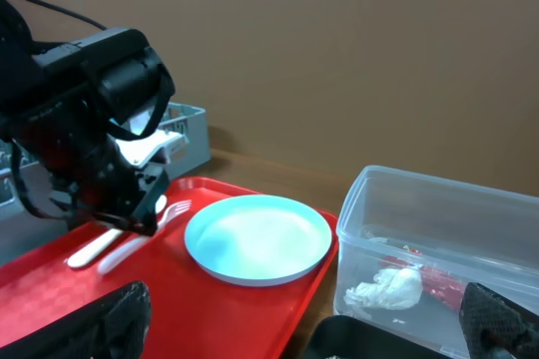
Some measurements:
The gripper-frame move from the fingertips to the red serving tray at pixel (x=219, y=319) is 0.083 metres left, 0.178 metres down and 0.150 metres forward.
Compared with the fingertips, the plate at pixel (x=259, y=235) sits off to the side by 0.063 metres left.
In camera coordinates, the plate has a depth of 0.428 metres.
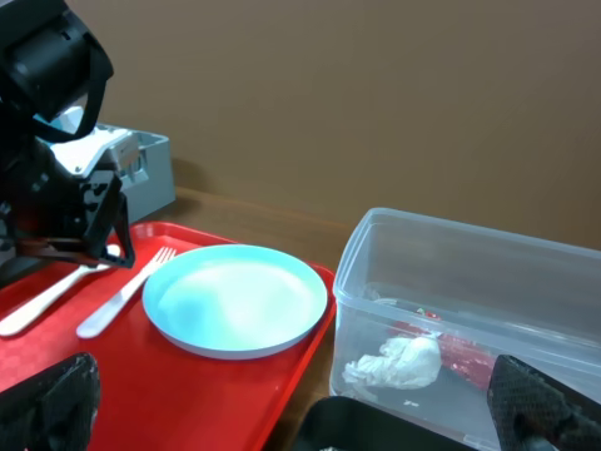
The gripper-frame move from the fingertips to the red serving tray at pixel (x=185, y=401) is 0.083 metres left, 0.178 metres down and 0.150 metres forward.
Compared with the fingertips, the plate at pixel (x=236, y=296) sits off to the side by 0.063 metres left.
In camera coordinates, the plate has a depth of 0.429 metres.
